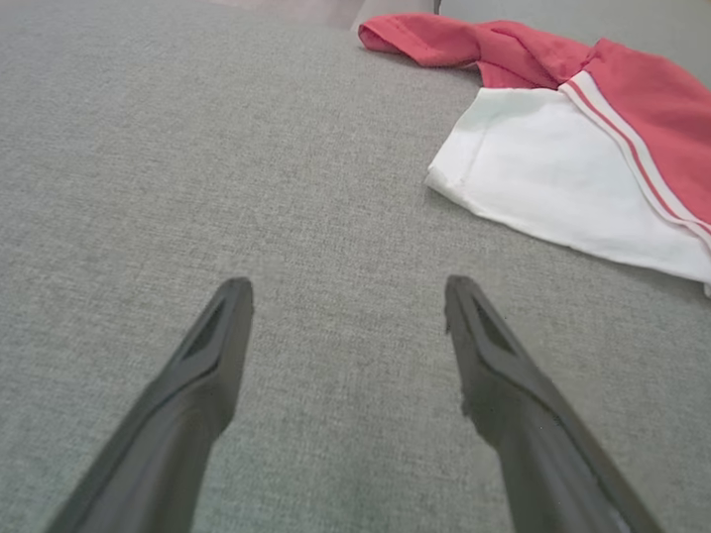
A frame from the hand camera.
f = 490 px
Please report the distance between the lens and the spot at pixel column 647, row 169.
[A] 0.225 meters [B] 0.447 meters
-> A
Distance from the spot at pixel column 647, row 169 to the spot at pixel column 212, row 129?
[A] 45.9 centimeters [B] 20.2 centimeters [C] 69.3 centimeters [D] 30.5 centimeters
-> B
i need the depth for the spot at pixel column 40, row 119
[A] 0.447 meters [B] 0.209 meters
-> B
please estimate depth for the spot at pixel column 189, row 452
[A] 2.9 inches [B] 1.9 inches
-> A
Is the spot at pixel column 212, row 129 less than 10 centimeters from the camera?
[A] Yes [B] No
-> B
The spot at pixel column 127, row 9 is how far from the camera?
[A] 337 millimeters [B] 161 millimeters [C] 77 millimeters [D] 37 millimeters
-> A
